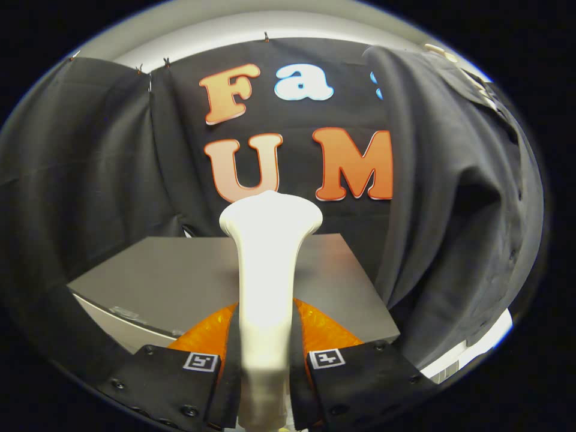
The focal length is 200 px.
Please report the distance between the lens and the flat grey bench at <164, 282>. 253 millimeters.
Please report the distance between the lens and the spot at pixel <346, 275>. 274 millimeters.
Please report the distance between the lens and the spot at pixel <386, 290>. 216 millimeters.
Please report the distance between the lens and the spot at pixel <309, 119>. 713 millimeters.
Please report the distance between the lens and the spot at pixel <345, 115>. 688 millimeters.
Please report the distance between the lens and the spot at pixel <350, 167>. 730 millimeters.
